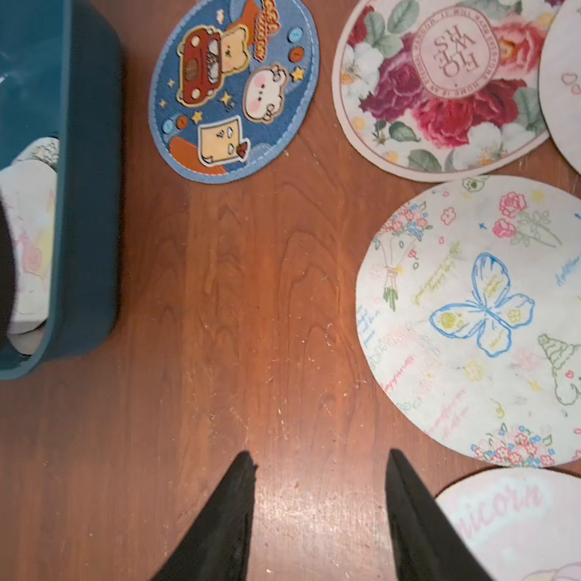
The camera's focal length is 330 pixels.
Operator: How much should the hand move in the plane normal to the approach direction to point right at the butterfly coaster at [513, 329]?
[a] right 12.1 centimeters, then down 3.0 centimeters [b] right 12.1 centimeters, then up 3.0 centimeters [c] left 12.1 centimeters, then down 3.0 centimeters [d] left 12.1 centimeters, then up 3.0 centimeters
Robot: a
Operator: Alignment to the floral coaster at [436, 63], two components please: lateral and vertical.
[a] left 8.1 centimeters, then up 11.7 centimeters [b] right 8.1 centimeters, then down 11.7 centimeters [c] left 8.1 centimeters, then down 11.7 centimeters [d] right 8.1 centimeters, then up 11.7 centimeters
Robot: d
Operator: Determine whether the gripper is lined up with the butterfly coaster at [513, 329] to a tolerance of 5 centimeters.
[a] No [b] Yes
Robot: a
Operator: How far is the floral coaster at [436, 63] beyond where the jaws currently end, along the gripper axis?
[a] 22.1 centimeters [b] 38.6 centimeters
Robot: a
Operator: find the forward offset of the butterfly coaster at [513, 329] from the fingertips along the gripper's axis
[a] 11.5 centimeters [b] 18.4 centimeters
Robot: a
